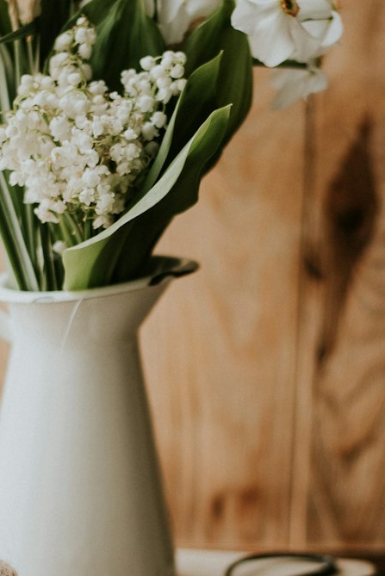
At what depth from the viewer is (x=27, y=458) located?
828 millimetres

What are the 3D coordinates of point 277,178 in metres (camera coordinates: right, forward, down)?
(0.08, 1.10, -0.11)

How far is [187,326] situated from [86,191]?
0.41 meters

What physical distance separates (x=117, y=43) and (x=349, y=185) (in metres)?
0.39

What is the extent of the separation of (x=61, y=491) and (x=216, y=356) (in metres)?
0.33

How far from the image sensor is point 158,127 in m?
0.77

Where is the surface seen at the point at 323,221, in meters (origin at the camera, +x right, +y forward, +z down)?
(0.13, 1.10, -0.07)

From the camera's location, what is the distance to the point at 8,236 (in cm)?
82

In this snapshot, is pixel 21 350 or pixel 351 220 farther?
pixel 351 220

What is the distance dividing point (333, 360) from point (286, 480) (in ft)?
0.44

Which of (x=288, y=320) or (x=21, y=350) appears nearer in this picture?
(x=21, y=350)

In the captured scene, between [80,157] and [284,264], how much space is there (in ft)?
1.39

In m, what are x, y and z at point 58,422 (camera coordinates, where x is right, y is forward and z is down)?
(-0.10, 0.82, 0.10)

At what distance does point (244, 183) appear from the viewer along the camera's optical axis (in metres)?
1.10

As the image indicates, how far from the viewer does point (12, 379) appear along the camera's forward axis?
0.85m

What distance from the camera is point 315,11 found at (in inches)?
30.5

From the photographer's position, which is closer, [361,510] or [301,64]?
[301,64]

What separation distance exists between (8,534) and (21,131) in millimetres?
306

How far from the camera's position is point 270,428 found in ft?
3.70

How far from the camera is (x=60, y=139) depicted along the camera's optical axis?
2.38 feet

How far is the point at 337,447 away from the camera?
113 cm
